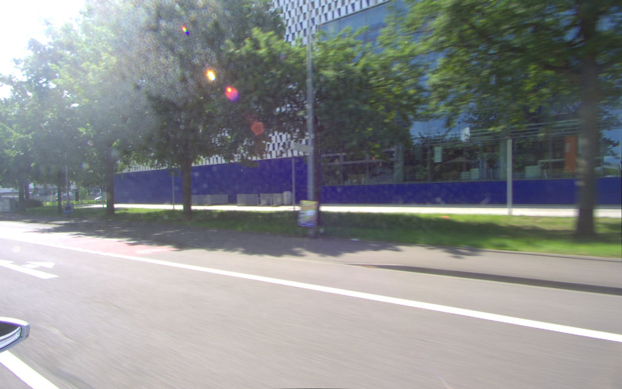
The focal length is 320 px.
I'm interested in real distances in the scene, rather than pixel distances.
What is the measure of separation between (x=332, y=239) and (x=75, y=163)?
30.3 meters

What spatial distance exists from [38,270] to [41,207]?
4371 cm

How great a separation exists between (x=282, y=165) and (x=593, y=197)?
1067 inches

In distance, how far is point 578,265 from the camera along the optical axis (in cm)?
652

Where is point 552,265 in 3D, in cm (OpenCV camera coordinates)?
(493, 129, 649)

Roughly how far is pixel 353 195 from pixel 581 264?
23270mm

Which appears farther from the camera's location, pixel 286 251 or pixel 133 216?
pixel 133 216

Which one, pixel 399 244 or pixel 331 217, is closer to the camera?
pixel 399 244

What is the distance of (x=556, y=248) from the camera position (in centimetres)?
767

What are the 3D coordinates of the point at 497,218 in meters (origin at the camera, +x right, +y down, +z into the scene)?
(9.37, 0.85, 16.02)

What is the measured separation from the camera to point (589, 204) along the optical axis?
9.94 metres

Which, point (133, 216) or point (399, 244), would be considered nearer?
point (399, 244)

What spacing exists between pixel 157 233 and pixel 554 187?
24.6 m

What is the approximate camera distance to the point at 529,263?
21.9ft

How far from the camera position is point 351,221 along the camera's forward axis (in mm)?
17202

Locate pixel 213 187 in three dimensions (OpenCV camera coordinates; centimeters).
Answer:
(-1233, -152, 4000)

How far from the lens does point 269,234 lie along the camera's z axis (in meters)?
12.4

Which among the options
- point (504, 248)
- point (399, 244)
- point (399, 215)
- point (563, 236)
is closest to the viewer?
point (504, 248)

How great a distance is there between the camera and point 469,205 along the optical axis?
80.2 feet

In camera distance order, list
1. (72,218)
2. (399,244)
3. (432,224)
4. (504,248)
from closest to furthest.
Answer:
(504,248) < (399,244) < (432,224) < (72,218)

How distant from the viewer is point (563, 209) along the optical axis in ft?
64.9

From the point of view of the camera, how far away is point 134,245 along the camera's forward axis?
11076 mm

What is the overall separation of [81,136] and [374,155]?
1001 inches
